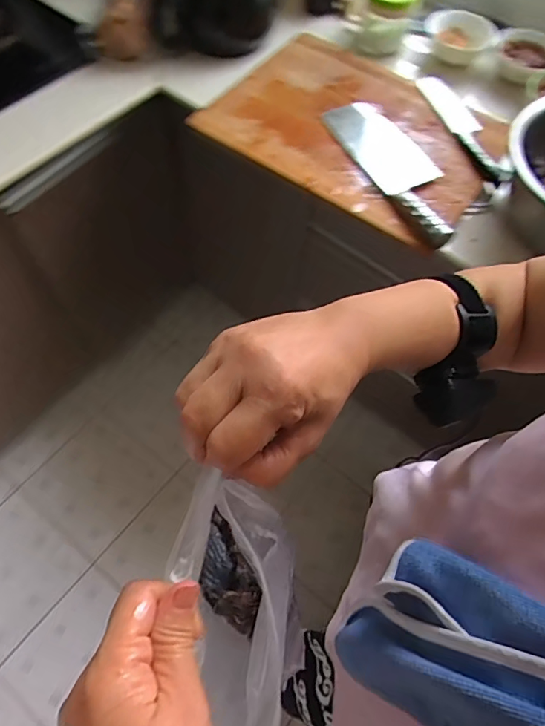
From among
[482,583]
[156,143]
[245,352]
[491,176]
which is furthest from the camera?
[156,143]

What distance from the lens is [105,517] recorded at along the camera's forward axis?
1227 millimetres

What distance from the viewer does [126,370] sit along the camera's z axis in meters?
1.305

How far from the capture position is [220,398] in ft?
0.762

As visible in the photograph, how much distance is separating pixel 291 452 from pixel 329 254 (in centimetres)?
72.4

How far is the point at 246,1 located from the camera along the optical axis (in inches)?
31.59

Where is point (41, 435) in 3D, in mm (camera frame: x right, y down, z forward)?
(-608, 191, 1250)

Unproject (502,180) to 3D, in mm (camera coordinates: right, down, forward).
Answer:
(344, -274, 710)

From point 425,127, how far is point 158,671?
0.794 meters

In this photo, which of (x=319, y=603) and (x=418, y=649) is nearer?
(x=418, y=649)

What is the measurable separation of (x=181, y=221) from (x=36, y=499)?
0.801 m

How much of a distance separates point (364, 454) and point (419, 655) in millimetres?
991

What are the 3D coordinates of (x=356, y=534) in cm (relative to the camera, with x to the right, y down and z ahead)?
(21.9, 44.9, 124.3)

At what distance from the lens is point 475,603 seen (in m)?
0.255

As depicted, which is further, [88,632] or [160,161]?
[88,632]

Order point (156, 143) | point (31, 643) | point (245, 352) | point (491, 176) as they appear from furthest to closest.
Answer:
point (31, 643) → point (156, 143) → point (491, 176) → point (245, 352)

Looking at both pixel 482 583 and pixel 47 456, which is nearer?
pixel 482 583

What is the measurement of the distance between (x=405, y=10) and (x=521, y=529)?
84.7 cm

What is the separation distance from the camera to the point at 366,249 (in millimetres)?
866

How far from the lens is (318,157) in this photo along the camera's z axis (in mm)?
716

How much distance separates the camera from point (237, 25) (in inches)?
32.34

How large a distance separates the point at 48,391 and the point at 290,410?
3.795ft

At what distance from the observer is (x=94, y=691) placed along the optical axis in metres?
0.191
